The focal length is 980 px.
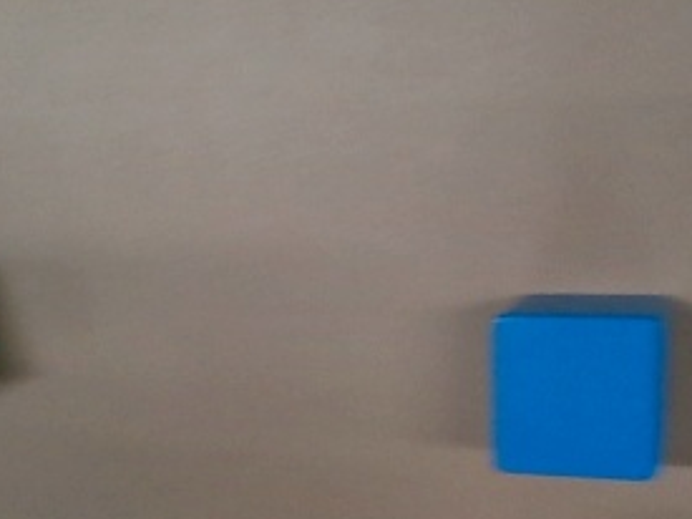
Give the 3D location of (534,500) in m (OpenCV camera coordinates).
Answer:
(0.068, 0.086, 0.341)

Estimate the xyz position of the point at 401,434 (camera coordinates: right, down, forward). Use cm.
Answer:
(2.1, 6.5, 35.7)

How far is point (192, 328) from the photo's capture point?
384 millimetres

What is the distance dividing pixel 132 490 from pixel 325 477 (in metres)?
0.090

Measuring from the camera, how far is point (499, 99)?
33.1cm

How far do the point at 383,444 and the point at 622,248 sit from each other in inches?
4.44

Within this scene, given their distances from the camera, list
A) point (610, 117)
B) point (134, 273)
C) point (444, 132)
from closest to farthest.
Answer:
point (610, 117)
point (444, 132)
point (134, 273)

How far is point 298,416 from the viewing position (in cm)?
37.1

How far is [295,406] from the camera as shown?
0.371m

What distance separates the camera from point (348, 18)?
34.8 cm

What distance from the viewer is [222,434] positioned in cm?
38.4

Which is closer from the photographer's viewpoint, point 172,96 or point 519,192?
point 519,192

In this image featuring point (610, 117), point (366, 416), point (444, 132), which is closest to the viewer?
point (610, 117)

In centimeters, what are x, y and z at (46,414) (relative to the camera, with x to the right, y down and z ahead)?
(-12.8, 6.6, 41.5)

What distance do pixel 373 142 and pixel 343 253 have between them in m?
0.041

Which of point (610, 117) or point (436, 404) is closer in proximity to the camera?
point (610, 117)

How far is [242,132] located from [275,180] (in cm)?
2.1

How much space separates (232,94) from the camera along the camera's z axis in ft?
1.204

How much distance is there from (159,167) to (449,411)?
14.4cm

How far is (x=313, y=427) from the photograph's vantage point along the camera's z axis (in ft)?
1.213

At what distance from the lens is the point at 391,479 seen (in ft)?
1.181

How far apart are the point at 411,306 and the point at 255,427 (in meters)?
0.082
